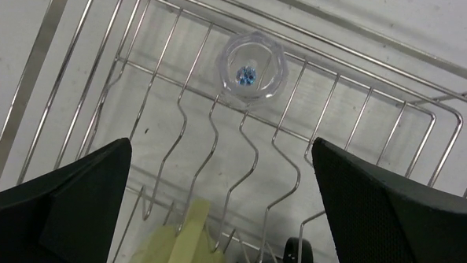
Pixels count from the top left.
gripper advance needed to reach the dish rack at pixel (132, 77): 13.2 centimeters
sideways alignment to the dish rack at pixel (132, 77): Left 8.8 centimeters
